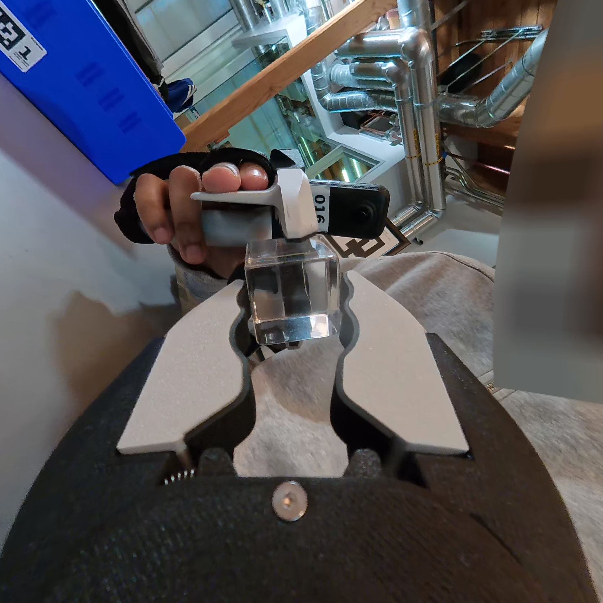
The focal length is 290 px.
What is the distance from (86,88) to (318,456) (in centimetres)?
41.3

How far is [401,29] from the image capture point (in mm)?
2199

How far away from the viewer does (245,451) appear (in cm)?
26.0

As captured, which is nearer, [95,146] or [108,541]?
[108,541]

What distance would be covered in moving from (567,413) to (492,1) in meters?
3.662

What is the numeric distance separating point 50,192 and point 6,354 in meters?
0.158

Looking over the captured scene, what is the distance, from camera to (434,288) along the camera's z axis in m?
0.348

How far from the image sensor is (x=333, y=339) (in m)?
0.335

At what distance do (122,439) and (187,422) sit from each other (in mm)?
14

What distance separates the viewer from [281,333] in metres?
0.131

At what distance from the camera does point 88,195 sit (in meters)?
0.268

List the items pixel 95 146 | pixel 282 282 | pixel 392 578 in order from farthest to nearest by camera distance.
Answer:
pixel 95 146, pixel 282 282, pixel 392 578

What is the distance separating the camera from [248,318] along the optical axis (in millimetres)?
124

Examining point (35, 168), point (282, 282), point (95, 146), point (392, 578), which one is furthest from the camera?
point (95, 146)

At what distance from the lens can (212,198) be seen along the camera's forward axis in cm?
14.2

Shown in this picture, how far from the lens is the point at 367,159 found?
3.612 metres

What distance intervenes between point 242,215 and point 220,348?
0.125 m

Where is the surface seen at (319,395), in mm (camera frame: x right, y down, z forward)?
(19, 102, 315)

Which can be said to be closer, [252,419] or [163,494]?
[163,494]

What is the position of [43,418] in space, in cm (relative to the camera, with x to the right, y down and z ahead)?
(-10.2, 4.6, 11.3)

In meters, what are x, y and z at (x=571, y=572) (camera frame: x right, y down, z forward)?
(0.042, 0.042, 0.046)

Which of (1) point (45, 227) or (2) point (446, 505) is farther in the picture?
(1) point (45, 227)

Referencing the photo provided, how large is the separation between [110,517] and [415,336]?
3.37 inches
